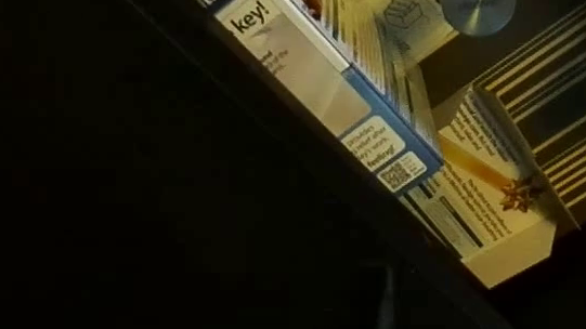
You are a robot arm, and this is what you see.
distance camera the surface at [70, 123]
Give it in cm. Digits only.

39.3

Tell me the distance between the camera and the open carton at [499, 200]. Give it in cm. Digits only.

63.5

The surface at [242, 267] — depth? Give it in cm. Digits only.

44.3

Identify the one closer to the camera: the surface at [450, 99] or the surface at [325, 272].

surface at [325, 272]

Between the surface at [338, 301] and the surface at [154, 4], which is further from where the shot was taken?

surface at [338, 301]

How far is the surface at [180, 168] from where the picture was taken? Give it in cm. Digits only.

40.7

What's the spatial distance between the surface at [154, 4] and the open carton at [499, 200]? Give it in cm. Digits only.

36.8

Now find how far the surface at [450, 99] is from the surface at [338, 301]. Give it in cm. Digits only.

20.9

